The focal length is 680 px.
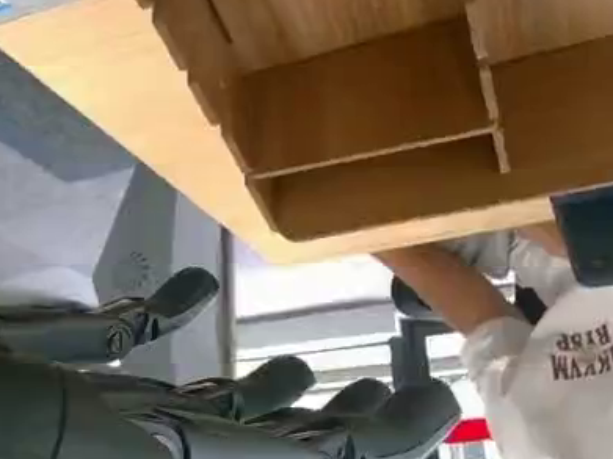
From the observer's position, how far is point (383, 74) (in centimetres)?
26.3

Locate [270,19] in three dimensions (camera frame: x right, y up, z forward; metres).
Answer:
(-0.015, 0.084, 0.268)

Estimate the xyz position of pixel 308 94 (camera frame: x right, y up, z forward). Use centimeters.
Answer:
(0.0, 5.4, 27.2)

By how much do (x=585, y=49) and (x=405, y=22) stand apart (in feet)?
0.23

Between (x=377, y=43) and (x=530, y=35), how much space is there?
0.06 metres

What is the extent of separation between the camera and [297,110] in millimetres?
270

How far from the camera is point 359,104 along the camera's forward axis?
26.1 cm

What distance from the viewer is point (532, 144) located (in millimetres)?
256

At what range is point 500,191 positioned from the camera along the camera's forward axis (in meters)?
0.26

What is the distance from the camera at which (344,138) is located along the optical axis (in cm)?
25.7

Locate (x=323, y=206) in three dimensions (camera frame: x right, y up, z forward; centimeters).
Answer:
(0.7, 1.0, 28.0)

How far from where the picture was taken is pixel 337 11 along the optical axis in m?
0.26

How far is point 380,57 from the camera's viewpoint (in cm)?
26.7

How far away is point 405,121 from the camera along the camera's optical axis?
0.25 meters
